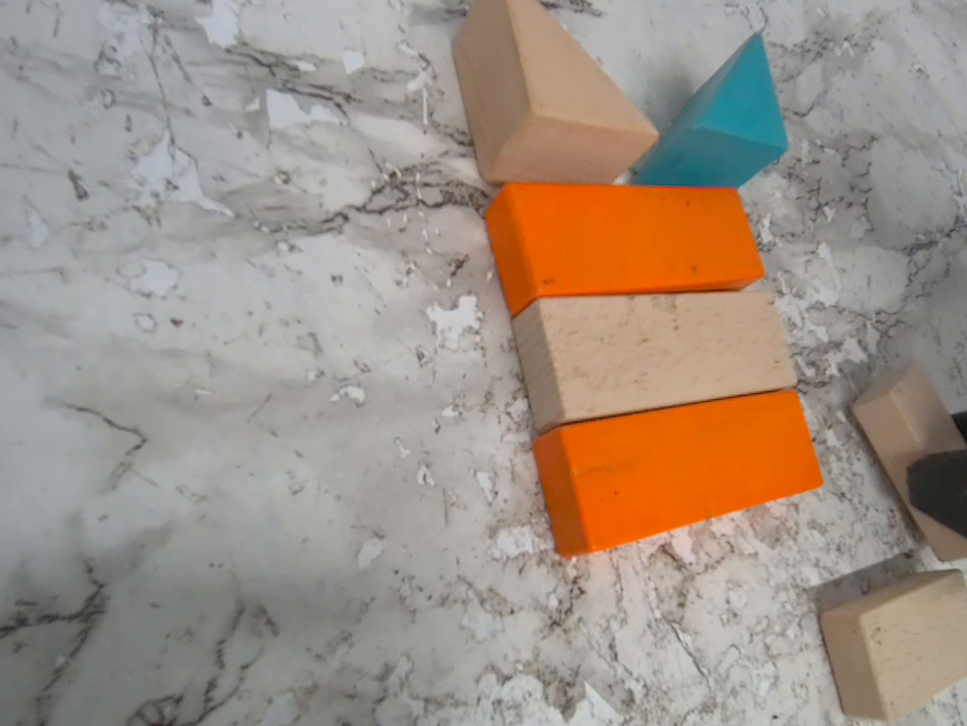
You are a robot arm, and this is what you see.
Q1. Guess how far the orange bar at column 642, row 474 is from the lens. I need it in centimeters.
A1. 16.0 centimeters.

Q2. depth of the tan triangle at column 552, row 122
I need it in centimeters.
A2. 15.6 centimeters.

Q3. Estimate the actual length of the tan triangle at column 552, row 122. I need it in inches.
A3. 2.1 inches.

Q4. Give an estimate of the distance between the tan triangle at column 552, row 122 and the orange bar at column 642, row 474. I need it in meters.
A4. 0.083 meters.

